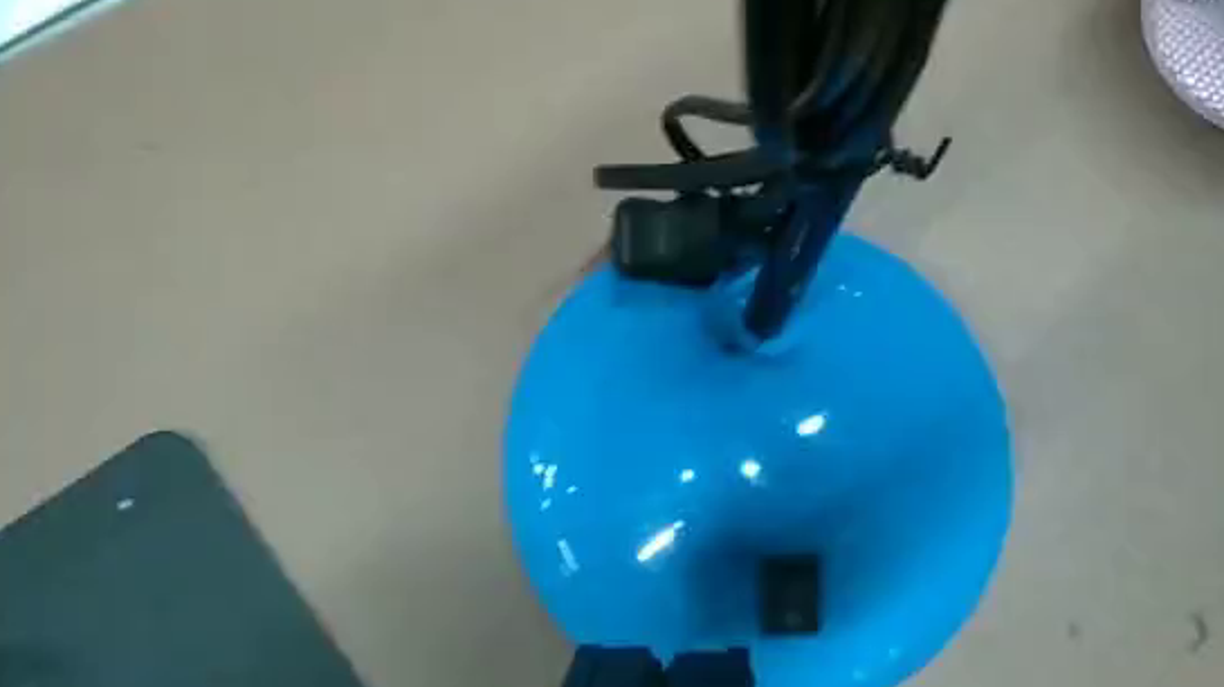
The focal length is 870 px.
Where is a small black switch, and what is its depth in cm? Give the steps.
Location: (793, 596)
Opposite edges: (790, 555), (790, 636)
Apparent size = 636 - 555 = 81 px
Physical size ≈ 1.9 cm
Distance = focal length * physical size / apparent size = 870 * 1.9 / 81 = 20.4 cm
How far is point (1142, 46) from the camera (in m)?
0.277
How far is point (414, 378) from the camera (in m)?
0.241
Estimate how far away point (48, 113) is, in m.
0.246
